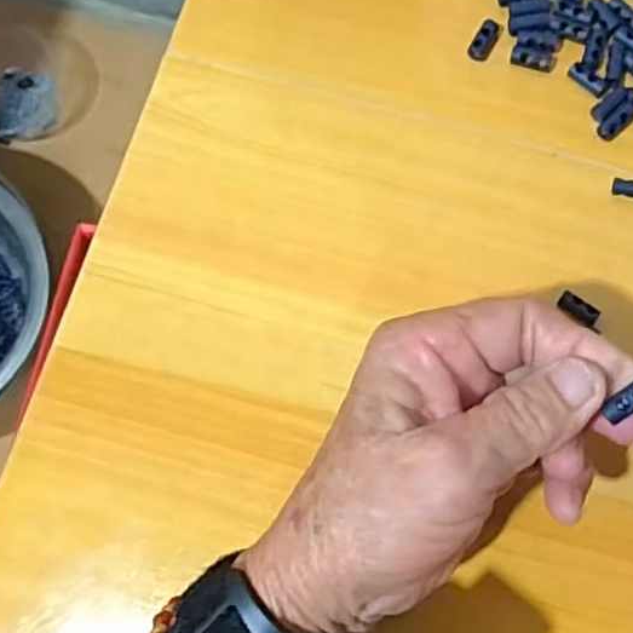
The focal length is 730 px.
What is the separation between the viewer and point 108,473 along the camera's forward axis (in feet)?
1.06

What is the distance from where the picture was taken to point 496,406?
214mm

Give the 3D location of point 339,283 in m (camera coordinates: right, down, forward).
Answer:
(0.012, -0.014, 0.327)

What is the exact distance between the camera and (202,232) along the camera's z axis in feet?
1.12

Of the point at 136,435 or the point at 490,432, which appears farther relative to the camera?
the point at 136,435

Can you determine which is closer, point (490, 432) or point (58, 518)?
point (490, 432)

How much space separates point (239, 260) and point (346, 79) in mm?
99

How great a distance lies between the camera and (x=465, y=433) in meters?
0.21

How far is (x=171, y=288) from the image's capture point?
1.110ft

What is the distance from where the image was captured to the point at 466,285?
0.32 meters

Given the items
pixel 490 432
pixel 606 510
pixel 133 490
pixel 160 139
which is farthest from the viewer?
pixel 160 139

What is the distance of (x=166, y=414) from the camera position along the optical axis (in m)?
0.33

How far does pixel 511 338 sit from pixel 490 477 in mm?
51

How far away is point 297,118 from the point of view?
348 mm

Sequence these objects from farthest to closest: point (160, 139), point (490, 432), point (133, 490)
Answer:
point (160, 139) → point (133, 490) → point (490, 432)

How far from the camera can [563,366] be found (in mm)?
222

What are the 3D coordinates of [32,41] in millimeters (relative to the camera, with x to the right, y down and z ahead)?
(-326, -323, 964)

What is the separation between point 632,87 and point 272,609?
26.3 centimetres

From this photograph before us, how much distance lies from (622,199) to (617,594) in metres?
0.17

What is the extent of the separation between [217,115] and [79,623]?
0.746 ft

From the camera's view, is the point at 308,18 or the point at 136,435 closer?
the point at 136,435

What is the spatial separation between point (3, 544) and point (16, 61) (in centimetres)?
81.7

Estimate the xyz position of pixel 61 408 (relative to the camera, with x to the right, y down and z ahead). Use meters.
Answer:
(-0.104, 0.040, 0.332)
